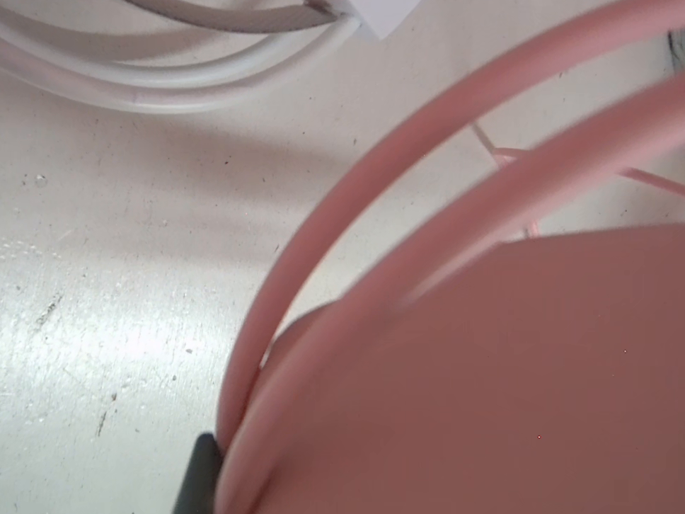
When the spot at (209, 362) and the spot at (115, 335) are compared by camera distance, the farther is the spot at (209, 362).
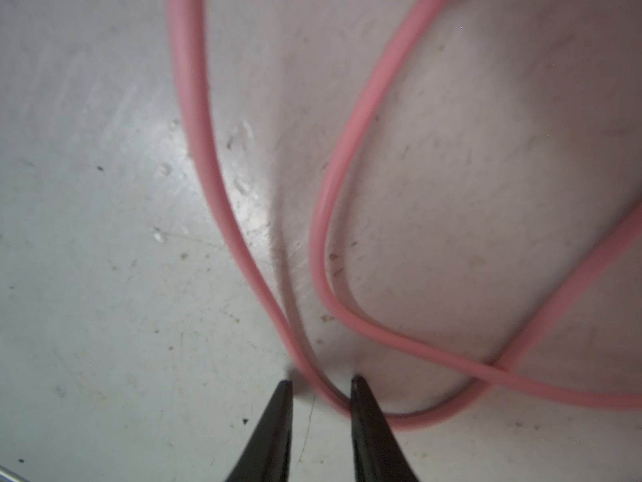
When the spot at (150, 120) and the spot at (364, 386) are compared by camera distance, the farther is the spot at (364, 386).
